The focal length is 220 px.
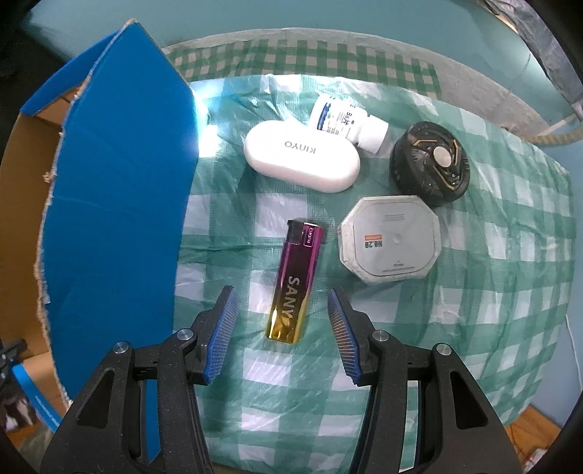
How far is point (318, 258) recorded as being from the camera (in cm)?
14.6

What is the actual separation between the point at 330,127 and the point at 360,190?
4.7cm

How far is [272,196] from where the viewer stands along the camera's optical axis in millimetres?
151

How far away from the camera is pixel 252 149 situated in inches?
5.09

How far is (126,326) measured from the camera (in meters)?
0.096

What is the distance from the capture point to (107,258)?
0.270 feet

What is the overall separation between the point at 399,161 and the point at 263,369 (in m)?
0.175

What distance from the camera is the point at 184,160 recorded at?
14.1 cm

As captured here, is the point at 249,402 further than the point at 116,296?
Yes

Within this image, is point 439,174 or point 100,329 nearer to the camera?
point 100,329

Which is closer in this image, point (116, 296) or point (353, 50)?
point (116, 296)

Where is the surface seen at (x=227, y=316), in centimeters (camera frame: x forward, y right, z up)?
(9.2, -2.4, -3.5)

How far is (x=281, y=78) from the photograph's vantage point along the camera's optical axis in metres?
0.155

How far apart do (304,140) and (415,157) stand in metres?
0.072

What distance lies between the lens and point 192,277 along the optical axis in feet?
0.506

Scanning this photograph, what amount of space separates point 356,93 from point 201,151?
0.132 meters

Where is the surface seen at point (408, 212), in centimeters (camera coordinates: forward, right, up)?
(12.1, 7.7, 1.4)

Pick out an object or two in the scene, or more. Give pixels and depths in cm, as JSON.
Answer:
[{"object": "grey octagonal box", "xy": [390, 239], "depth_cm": 12.2}, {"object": "white oval case", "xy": [302, 162], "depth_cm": 12.5}, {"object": "purple-gold lighter", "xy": [297, 280], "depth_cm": 13.6}, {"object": "white-blue bottle", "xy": [346, 122], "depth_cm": 12.5}]
